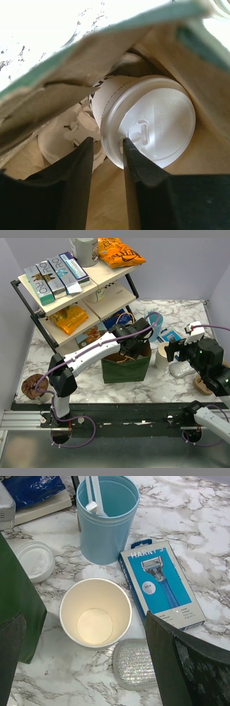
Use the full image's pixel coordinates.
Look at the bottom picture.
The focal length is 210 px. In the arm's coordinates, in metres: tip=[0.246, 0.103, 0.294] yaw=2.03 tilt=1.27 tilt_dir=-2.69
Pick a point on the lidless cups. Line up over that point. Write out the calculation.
Lidless cups: pixel (95, 612)
Spot straight below the gripper: (86, 643)
Offset right in the image ≈ 0.015 m
Offset up in the image ≈ 0.068 m
Image right, in the arm's axes = (cos(yaw), sin(yaw)) = (cos(2.03), sin(2.03)) = (-0.443, 0.896)
Image up, in the arm's axes = (-sin(yaw), cos(yaw)) = (-0.896, -0.443)
Move = offset right × image right + offset up × image up = 0.015 × (-0.443, 0.896) + 0.068 × (-0.896, -0.443) = (-0.068, -0.017) m
New position = tip + move = (0.246, 0.103) + (-0.068, -0.017) = (0.178, 0.086) m
Length of the move = √((-0.068)² + (-0.017)²) = 0.070 m
Lined up to begin with (within 0.02 m)? 0.070 ≥ 0.02, so no
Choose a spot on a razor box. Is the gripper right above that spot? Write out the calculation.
Razor box: pixel (161, 582)
Spot straight below the gripper: (86, 643)
Offset right in the image ≈ 0.154 m
Offset up in the image ≈ 0.147 m
Image right, in the arm's axes = (cos(yaw), sin(yaw)) = (cos(2.03), sin(2.03)) = (-0.443, 0.896)
Image up, in the arm's axes = (-sin(yaw), cos(yaw)) = (-0.896, -0.443)
Move = offset right × image right + offset up × image up = 0.154 × (-0.443, 0.896) + 0.147 × (-0.896, -0.443) = (-0.200, 0.073) m
New position = tip + move = (0.246, 0.103) + (-0.200, 0.073) = (0.046, 0.176) m
Length of the move = √((-0.200)² + 0.073²) = 0.213 m
Lined up (within 0.02 m)? 0.213 ≥ 0.02, so no
